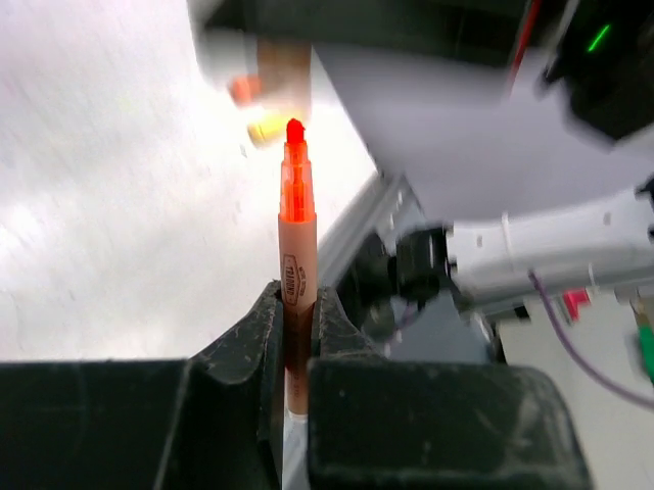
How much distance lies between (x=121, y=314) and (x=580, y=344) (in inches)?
114.22

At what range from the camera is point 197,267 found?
380 millimetres

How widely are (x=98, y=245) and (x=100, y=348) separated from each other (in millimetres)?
80

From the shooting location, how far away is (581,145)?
0.618 meters

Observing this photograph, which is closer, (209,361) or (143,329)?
(209,361)

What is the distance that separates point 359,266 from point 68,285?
1.186 ft

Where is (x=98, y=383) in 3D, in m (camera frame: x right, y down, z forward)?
(-0.019, 0.011, 0.033)

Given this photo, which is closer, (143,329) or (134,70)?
(143,329)

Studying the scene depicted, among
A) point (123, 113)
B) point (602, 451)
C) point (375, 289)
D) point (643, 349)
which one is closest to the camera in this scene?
point (123, 113)

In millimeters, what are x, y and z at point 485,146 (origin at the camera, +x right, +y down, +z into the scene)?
(283, -174, 677)

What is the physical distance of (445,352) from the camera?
2.408ft

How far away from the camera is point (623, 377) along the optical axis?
225.6 cm

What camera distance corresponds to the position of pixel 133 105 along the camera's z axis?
0.370 m

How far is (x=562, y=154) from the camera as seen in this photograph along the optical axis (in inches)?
25.05

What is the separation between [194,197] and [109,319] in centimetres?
14.3

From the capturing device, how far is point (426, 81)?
0.649 meters

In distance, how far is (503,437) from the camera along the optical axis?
0.030 metres

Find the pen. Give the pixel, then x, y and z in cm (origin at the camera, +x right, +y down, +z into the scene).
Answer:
[297, 245], at (-0.6, -0.1, 11.0)
